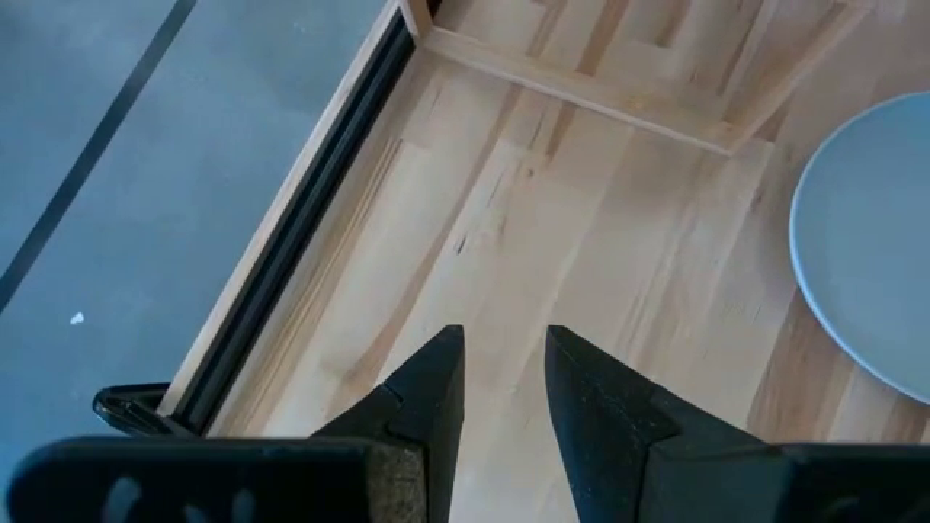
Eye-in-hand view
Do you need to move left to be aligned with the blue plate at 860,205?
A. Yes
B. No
B
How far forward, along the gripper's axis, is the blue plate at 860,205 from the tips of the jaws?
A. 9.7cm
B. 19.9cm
B
